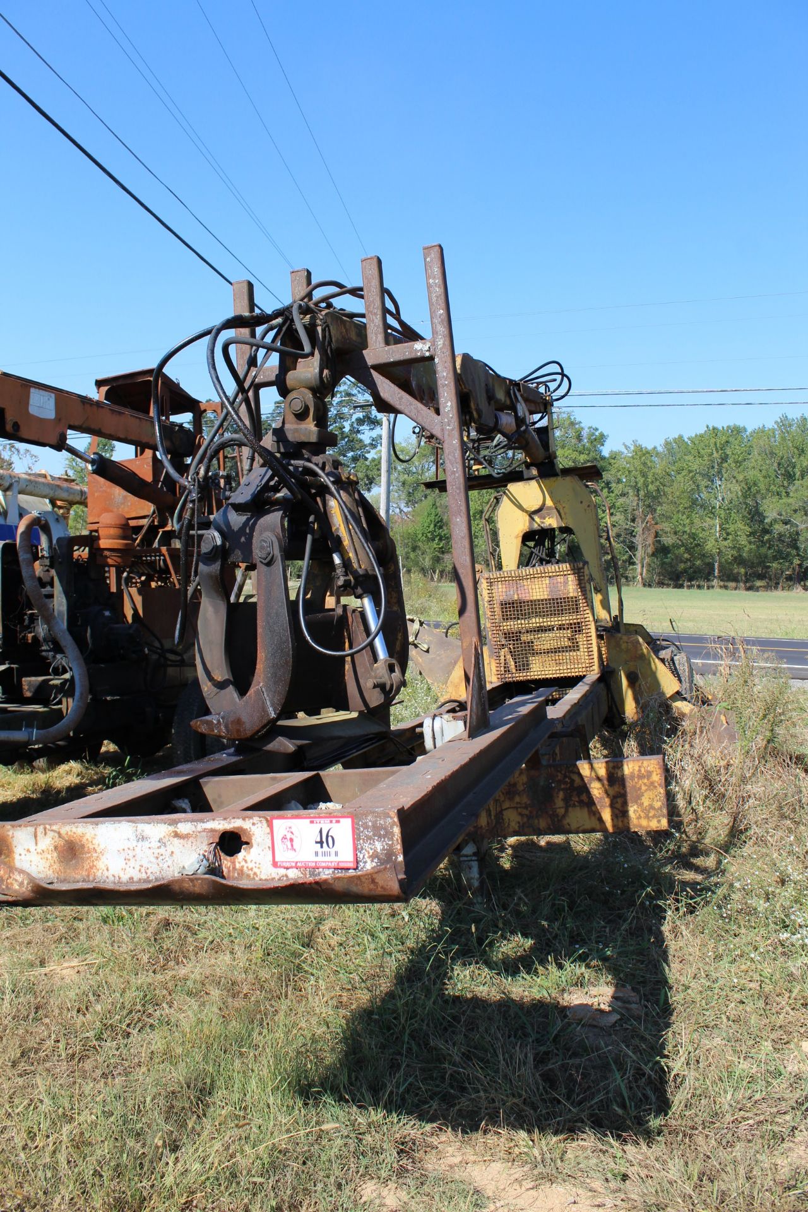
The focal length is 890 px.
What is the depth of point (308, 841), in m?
2.070
